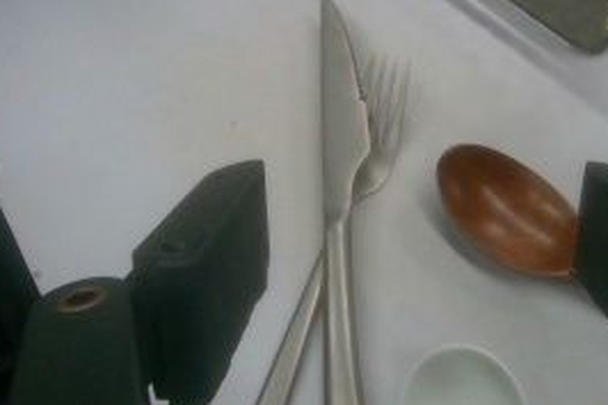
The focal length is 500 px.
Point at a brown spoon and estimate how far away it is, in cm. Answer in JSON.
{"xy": [513, 216], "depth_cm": 18.9}
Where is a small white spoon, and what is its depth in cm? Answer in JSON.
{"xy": [460, 394], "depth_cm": 16.2}
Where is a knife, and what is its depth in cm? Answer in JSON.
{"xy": [346, 108], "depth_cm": 21.8}
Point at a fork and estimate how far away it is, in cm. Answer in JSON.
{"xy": [385, 92], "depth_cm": 24.4}
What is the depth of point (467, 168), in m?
0.199
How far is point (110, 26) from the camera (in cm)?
27.4
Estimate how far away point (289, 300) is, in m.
0.194
